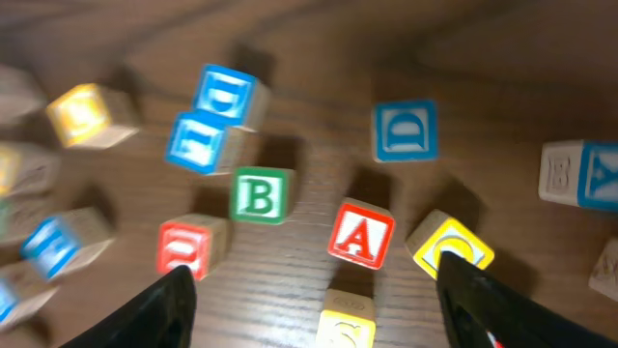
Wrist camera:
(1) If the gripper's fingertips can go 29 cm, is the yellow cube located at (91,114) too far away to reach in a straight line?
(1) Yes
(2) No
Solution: (2) No
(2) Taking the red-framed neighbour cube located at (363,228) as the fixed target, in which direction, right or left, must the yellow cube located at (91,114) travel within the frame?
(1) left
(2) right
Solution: (2) right
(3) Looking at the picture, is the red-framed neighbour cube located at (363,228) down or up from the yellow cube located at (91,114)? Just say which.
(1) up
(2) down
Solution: (2) down
